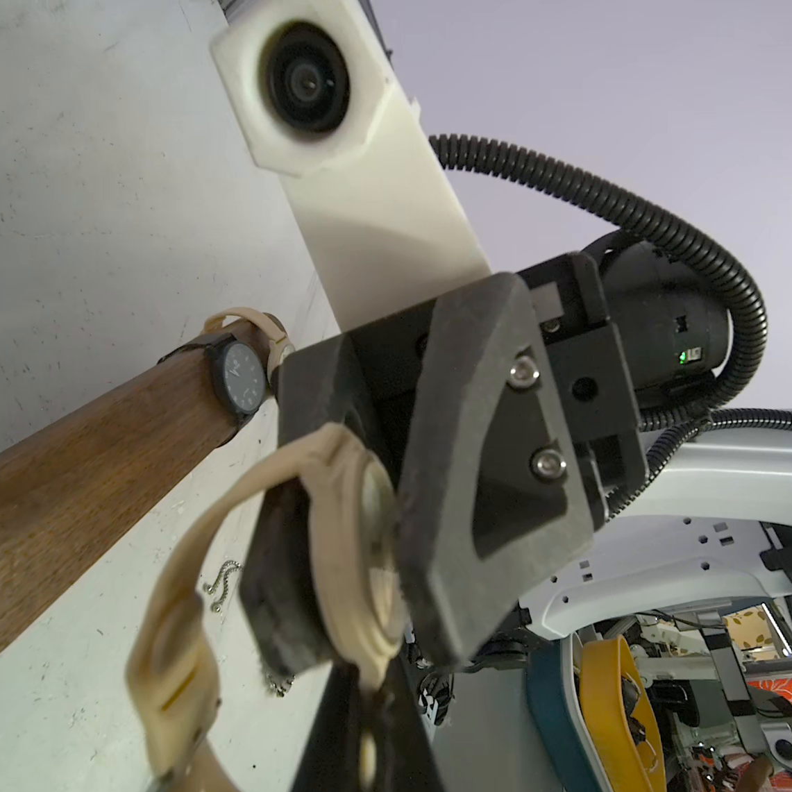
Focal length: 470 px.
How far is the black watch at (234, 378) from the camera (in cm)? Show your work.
Physical size: about 5.2 cm
Edges: (190, 341), (262, 401)
Apparent size = sqrt((262 - 190)^2 + (401 - 341)^2) = 94 px
Distance from the camera = focal length * physical size / apparent size = 470 * 5.2 / 94 = 26.0 cm
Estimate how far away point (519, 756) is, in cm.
67.8
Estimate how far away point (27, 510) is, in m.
0.160
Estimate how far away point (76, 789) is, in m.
0.219
